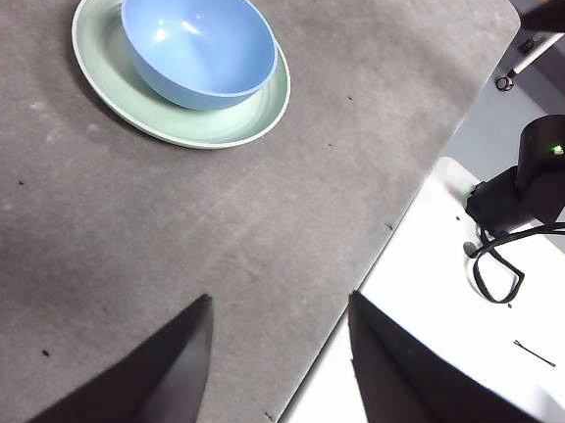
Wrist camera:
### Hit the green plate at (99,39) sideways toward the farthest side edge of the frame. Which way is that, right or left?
right

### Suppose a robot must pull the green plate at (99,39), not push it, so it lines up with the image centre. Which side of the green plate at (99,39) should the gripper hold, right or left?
right

